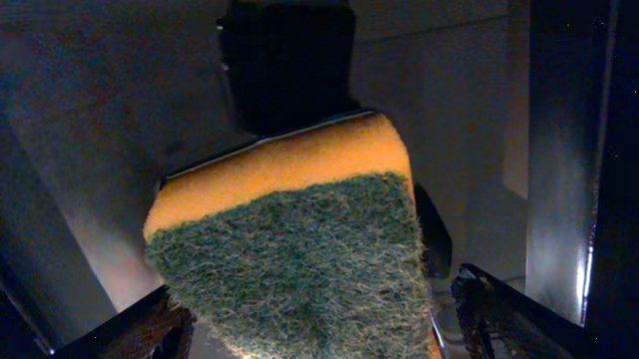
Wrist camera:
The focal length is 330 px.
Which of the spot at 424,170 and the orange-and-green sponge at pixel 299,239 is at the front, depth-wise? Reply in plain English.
That's the orange-and-green sponge at pixel 299,239.

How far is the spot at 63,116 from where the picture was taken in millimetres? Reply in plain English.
It's 80 mm away.

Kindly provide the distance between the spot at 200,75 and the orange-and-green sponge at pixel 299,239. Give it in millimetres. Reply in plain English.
Around 47 mm.

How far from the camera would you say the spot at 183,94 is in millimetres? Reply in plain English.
Somewhere near 81 mm.

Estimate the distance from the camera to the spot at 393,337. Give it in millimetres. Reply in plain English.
It's 78 mm away.

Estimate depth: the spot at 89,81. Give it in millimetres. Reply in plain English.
Maybe 78 mm.

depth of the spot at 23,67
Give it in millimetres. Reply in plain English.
Around 75 mm.

